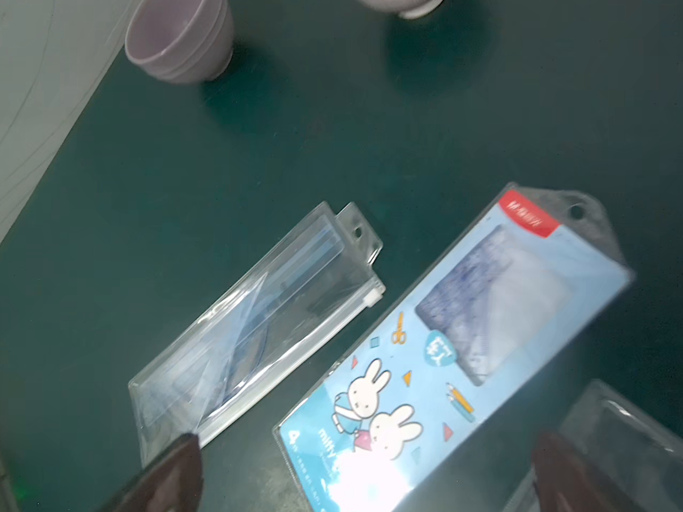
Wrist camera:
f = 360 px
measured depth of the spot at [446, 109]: 263 mm
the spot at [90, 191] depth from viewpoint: 467 mm
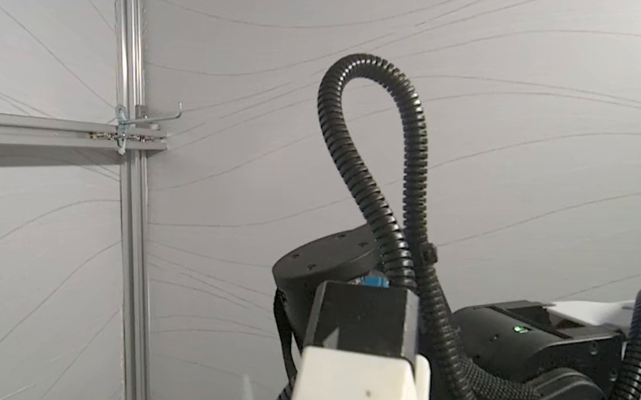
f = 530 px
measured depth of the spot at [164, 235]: 846 mm
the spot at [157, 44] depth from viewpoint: 828 mm
